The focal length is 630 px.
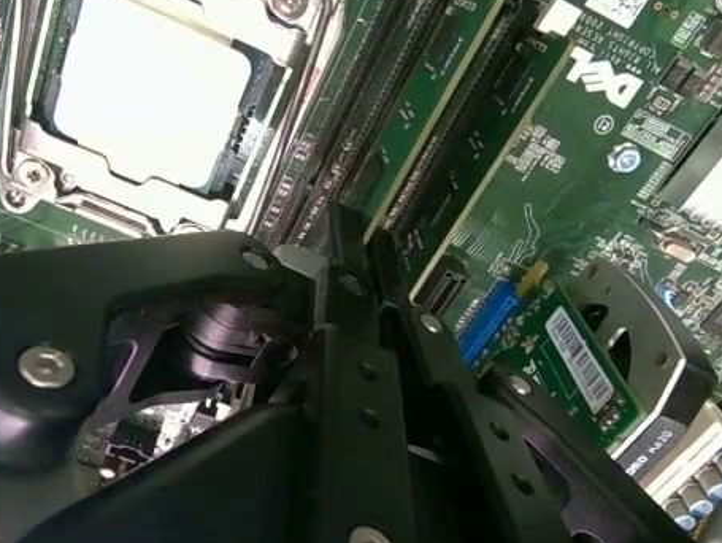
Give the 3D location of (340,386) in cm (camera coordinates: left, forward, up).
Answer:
(0.3, 8.7, -1.6)

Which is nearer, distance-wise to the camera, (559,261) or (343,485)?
(343,485)

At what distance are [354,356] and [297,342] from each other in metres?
0.022

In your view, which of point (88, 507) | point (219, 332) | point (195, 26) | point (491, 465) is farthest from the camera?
point (195, 26)

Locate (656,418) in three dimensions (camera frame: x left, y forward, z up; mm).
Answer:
(-59, 130, -29)

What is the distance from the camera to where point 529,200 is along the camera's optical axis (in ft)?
0.597

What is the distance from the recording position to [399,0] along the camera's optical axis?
0.153 metres

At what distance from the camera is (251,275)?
11.0 cm

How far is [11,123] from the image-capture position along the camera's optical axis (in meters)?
0.160

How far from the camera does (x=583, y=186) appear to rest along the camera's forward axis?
0.181 metres

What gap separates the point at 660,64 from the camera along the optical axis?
0.165 m

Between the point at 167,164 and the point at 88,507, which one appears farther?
the point at 167,164

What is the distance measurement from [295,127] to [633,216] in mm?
99

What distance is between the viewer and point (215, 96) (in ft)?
0.513

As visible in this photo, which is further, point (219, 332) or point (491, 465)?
point (219, 332)

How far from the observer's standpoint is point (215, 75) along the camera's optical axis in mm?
154

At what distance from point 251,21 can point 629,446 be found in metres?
0.127

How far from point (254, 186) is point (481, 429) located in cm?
10.2

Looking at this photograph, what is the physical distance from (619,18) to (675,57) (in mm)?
19

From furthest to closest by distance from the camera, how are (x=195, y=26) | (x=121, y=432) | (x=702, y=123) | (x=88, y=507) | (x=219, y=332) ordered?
(x=121, y=432)
(x=702, y=123)
(x=195, y=26)
(x=219, y=332)
(x=88, y=507)

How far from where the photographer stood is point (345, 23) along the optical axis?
0.506 ft

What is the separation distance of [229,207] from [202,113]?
0.028m

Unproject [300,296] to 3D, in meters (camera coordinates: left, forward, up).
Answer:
(0.012, 0.123, -0.005)
